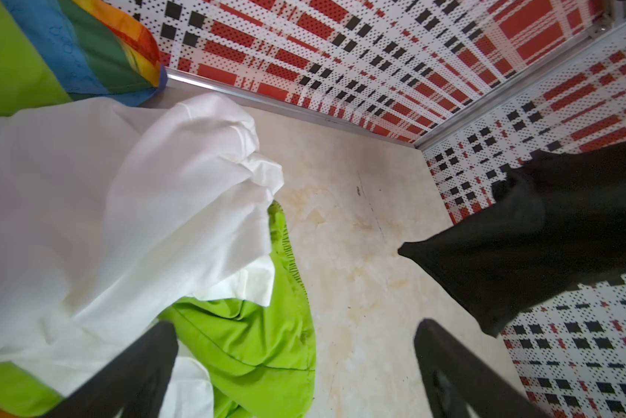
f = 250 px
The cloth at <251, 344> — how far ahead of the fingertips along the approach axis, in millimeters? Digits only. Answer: 92
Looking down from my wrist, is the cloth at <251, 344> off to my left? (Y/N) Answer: Y
